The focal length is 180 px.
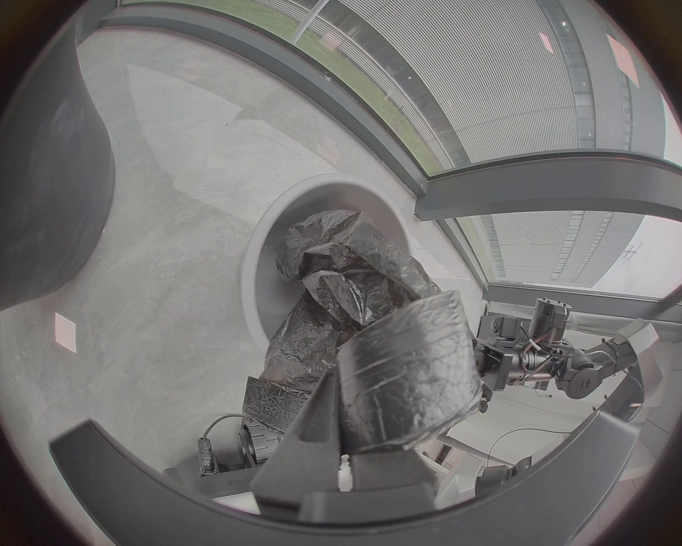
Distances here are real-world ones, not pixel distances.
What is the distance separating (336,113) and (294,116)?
11.5 cm

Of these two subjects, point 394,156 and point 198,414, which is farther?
point 394,156

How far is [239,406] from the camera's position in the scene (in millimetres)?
333

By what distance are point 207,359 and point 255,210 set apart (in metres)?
0.316

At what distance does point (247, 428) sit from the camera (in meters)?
0.302

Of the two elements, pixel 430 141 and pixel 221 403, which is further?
pixel 430 141

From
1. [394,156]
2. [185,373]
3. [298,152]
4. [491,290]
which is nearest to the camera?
[185,373]

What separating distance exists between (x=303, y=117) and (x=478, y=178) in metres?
0.554

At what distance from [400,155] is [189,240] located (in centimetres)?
63.0

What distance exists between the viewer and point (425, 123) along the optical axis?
1.364 feet

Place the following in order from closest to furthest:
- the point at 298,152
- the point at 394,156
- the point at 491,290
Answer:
the point at 298,152, the point at 394,156, the point at 491,290

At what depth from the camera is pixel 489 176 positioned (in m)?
0.439

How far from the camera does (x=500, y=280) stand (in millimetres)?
1290

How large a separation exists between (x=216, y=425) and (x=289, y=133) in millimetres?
705

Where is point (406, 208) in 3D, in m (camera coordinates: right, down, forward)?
(0.246, -0.246, 0.656)

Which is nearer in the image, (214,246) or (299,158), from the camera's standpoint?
(214,246)

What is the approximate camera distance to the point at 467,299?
1.167 m

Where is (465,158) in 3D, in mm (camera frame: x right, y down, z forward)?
(405, -377, 474)

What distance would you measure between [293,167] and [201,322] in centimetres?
38.2

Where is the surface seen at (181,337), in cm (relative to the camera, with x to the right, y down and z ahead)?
(-29.8, 11.9, 26.5)

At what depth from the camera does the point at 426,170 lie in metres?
0.596

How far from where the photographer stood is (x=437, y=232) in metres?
0.803

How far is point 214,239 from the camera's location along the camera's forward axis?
298 millimetres
